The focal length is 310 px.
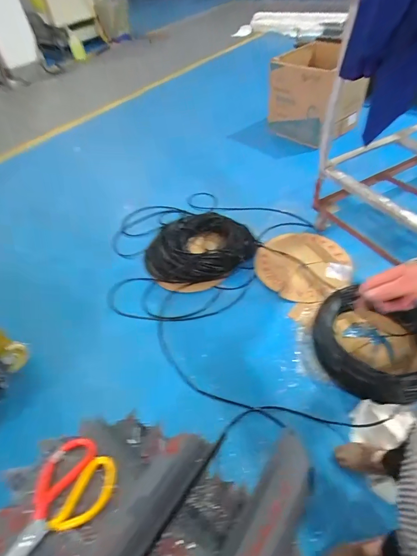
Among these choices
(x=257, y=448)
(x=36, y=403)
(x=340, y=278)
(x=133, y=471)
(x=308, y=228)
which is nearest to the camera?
(x=133, y=471)

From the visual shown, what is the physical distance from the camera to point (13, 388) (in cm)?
124.4

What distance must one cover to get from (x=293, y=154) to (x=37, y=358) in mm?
2045

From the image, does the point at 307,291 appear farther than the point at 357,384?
Yes

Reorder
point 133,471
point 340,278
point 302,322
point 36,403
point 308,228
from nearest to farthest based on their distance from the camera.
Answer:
point 133,471 < point 36,403 < point 302,322 < point 340,278 < point 308,228

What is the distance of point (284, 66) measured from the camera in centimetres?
216.6

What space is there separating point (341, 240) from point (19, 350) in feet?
5.353

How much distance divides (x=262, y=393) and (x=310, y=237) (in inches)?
35.68

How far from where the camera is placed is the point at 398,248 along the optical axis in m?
1.586

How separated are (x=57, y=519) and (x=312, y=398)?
3.090ft

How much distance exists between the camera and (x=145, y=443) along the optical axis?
1.895ft

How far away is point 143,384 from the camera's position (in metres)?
1.259

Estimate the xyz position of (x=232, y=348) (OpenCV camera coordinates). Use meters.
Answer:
(0.103, 0.303, 1.341)

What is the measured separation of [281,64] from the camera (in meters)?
2.163

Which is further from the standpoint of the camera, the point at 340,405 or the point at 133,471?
the point at 340,405

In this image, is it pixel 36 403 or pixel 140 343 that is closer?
pixel 36 403

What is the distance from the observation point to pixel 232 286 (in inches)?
60.00

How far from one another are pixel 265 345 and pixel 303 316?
224 mm

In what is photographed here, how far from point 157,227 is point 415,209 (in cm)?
156.3

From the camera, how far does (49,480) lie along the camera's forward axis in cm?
46.7

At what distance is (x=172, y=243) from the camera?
1671 millimetres

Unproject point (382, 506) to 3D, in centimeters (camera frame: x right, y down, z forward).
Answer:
(50.6, 66.7, 91.0)

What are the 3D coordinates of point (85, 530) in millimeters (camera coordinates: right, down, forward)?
(-169, 348, 430)
